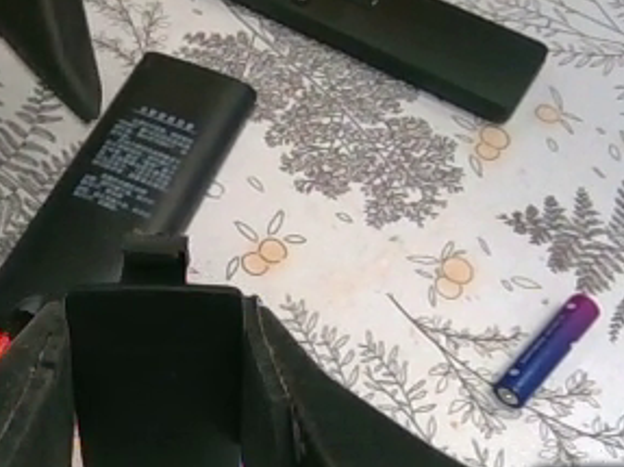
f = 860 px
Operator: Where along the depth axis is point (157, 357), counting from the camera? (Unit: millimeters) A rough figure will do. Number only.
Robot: 133
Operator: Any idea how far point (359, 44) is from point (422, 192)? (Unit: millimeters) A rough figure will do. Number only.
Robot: 64
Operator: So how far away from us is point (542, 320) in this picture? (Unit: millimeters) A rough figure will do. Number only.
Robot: 287
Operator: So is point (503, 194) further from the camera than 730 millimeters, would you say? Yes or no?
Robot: no
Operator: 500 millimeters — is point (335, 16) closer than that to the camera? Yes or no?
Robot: yes
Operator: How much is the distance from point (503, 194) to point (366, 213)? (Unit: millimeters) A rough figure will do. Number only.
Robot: 49
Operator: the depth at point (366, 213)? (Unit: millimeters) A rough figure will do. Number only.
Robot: 301
